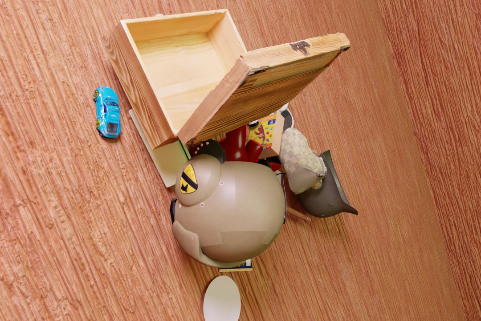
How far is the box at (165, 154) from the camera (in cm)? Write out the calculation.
Edge pixels: (131, 109), (170, 187)
Physical size ≈ 19.3 cm
Size in the image = √((170 - 131)² + (187 - 109)²) = 87 px
Focal length ≈ 410 px
Depth = focal length · physical size / size in the image = 410 · 19.3 / 87 = 91.0 cm
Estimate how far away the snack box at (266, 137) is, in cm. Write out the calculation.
Edge pixels: (270, 113), (270, 157)
Physical size ≈ 12.5 cm
Size in the image = 157 - 113 = 44 px
Depth = focal length · physical size / size in the image = 410 · 12.5 / 44 = 116.5 cm
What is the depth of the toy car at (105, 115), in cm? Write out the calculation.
Edge pixels: (105, 86), (109, 138)
Physical size ≈ 10.3 cm
Size in the image = √((109 - 105)² + (138 - 86)²) = 52 px
Depth = focal length · physical size / size in the image = 410 · 10.3 / 52 = 81.2 cm
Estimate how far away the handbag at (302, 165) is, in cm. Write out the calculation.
Edge pixels: (292, 127), (314, 189)
Physical size ≈ 18.7 cm
Size in the image = √((314 - 292)² + (189 - 127)²) = 66 px
Depth = focal length · physical size / size in the image = 410 · 18.7 / 66 = 116.2 cm
